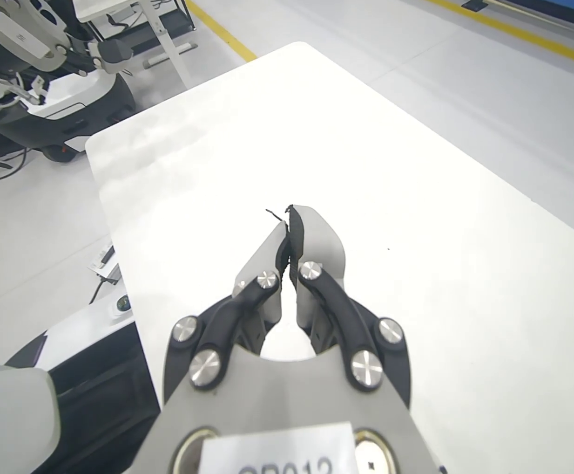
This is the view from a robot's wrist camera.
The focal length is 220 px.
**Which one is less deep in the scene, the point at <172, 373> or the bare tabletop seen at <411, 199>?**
The point at <172, 373>, by the look of it.

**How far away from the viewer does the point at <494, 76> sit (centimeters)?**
That's 117.3cm.

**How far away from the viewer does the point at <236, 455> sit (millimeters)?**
About 48mm from the camera.

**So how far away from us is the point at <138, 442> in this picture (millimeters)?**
Around 593mm.

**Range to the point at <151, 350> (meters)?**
The camera is 0.293m from the point at <151, 350>.

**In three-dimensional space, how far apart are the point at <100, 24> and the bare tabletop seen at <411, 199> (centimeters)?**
About 319.1cm apart.

